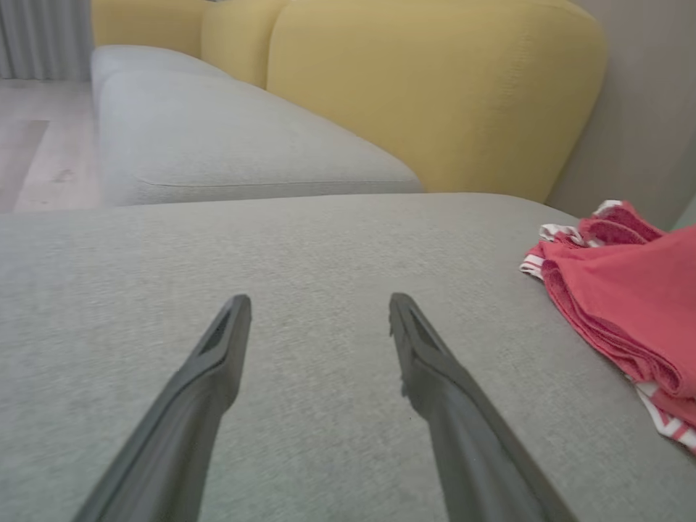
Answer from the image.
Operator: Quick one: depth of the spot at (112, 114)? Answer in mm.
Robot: 743
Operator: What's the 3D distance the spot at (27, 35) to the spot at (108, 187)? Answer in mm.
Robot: 3146
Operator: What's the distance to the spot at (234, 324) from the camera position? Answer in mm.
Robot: 88
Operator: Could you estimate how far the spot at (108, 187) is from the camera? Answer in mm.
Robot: 517
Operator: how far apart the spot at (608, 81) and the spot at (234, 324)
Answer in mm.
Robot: 946
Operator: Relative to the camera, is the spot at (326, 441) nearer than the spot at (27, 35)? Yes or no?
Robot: Yes.
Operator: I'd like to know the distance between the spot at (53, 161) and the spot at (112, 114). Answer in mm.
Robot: 766
